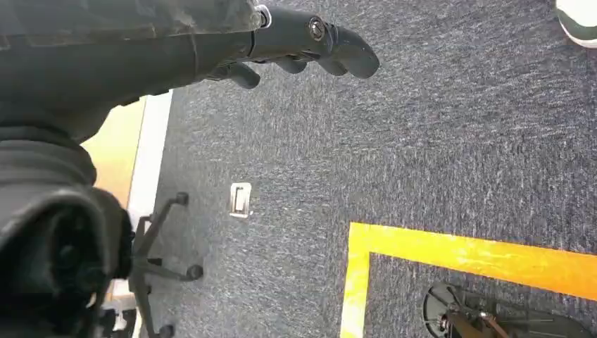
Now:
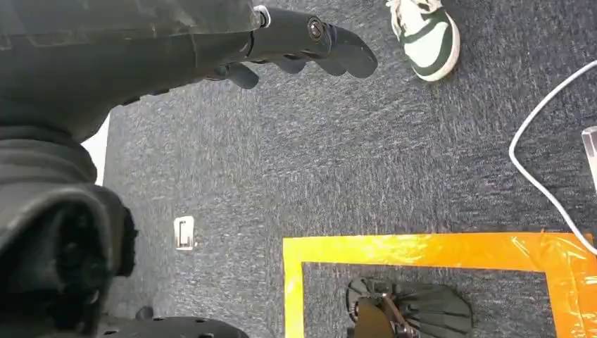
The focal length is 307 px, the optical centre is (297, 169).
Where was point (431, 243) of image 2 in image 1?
[557, 262]
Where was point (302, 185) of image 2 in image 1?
[380, 166]
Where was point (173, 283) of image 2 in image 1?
[224, 248]
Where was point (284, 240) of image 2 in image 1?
[352, 224]
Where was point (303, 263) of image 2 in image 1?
[372, 254]
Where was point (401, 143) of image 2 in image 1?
[527, 129]
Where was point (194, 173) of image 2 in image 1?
[256, 139]
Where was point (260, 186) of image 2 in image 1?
[328, 161]
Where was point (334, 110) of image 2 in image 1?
[433, 81]
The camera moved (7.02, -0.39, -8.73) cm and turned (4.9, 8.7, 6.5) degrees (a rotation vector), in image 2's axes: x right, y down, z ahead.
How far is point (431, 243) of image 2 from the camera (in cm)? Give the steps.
Match in image 1: (557, 262)
Lens distortion: small
Without the rotation = (557, 262) rotated by (-4.9, -8.7, -6.5) degrees = (500, 254)
Disparity in x = 500 - 431 = 69 px
Pixels from centre = 500 - 297 = 203 px
Depth = (focal length * move right - pixels from centre * move ahead) / disparity = (307 * 7.02 - 203 * (-8.73)) / 69 = (2155.14 - (-1772.19)) / 69 = 3927.33 / 69 = 56.9 cm
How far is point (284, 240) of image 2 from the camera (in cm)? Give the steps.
Match in image 1: (352, 224)
Lens distortion: small
Without the rotation = (352, 224) rotated by (-4.9, -8.7, -6.5) degrees = (313, 246)
Disparity in x = 313 - 284 = 29 px
Pixels from centre = 313 - 297 = 16 px
Depth = (focal length * move right - pixels from centre * move ahead) / disparity = (307 * 7.02 - 16 * (-8.73)) / 29 = (2155.14 - (-139.68)) / 29 = 2294.82 / 29 = 79.1 cm
